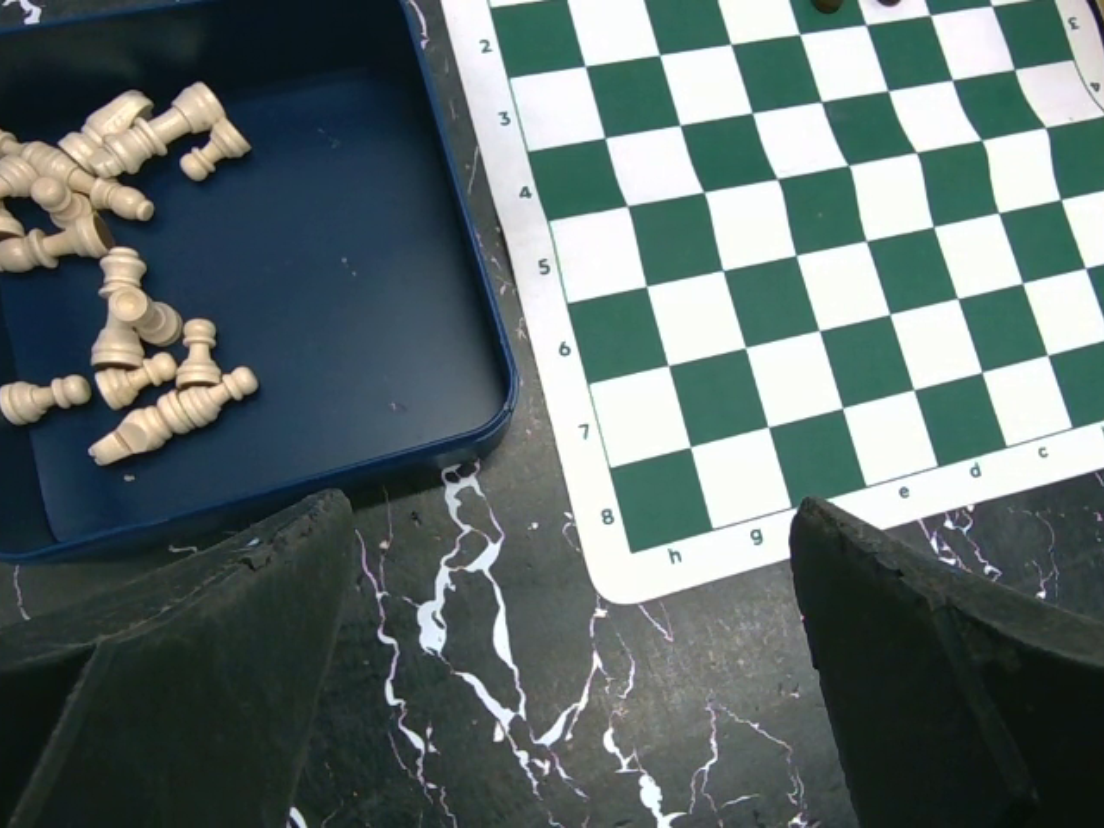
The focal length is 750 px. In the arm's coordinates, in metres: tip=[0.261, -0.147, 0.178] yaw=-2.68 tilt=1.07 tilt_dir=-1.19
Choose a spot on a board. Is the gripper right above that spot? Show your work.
Board: pixel (866, 314)
Going straight down, the gripper lands at: (516, 537)
Gap right in the picture ≈ 0.159 m
Gap up in the picture ≈ 0.103 m
Picture right, in the arm's axes = (cos(yaw), sin(yaw)) = (cos(-2.68), sin(-2.68)) = (-0.895, -0.445)
Picture up, in the arm's axes = (-sin(yaw), cos(yaw)) = (0.445, -0.895)
Move = gap right × picture right + gap up × picture up = 0.159 × (-0.895, -0.445) + 0.103 × (0.445, -0.895) = (-0.096, -0.163) m
Target = tip + move = (0.261, -0.147) + (-0.096, -0.163) = (0.165, -0.310) m
Length of the move = √((-0.096)² + (-0.163)²) = 0.189 m
Lined up (within 0.02 m)? 0.189 ≥ 0.02, so no
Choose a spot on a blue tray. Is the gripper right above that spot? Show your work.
Blue tray: pixel (313, 249)
Going straight down, the gripper lands at: (516, 537)
Gap right in the picture ≈ -0.089 m
Gap up in the picture ≈ 0.119 m
Picture right, in the arm's axes = (cos(yaw), sin(yaw)) = (cos(-2.68), sin(-2.68)) = (-0.895, -0.445)
Picture up, in the arm's axes = (-sin(yaw), cos(yaw)) = (0.445, -0.895)
Move = gap right × picture right + gap up × picture up = -0.089 × (-0.895, -0.445) + 0.119 × (0.445, -0.895) = (0.133, -0.067) m
Target = tip + move = (0.261, -0.147) + (0.133, -0.067) = (0.394, -0.214) m
Length of the move = √(0.133² + (-0.067)²) = 0.149 m
Lined up (within 0.02 m)? 0.149 ≥ 0.02, so no
